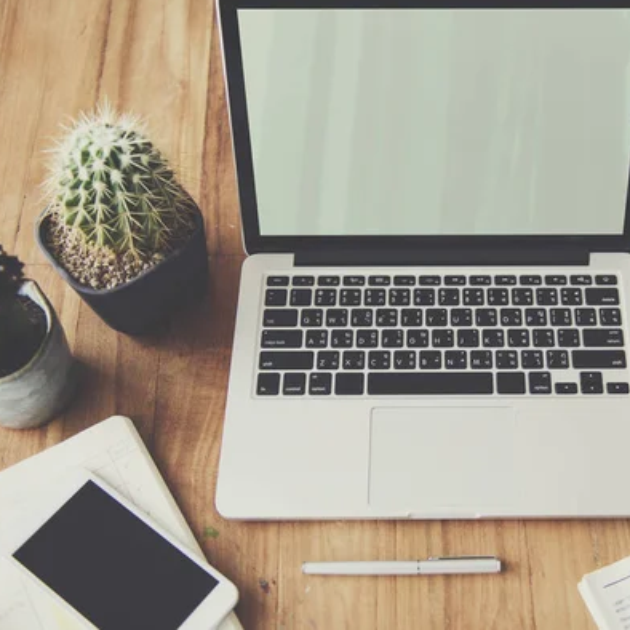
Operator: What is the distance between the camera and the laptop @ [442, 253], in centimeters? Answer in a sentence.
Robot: The range from the camera to the laptop @ [442, 253] is 106.5 cm.
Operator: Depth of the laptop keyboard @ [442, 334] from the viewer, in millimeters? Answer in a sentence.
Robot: The range from the camera to the laptop keyboard @ [442, 334] is 1038 mm.
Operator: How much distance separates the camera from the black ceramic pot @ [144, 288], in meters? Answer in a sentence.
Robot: The z-distance from the camera to the black ceramic pot @ [144, 288] is 1.009 m.
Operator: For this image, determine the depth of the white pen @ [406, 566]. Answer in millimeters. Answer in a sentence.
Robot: Along the camera's viewing axis, the white pen @ [406, 566] is 976 mm out.
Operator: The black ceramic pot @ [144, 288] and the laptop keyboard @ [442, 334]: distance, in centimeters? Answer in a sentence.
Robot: Taking depth into account, the black ceramic pot @ [144, 288] and the laptop keyboard @ [442, 334] are 21.6 cm apart.
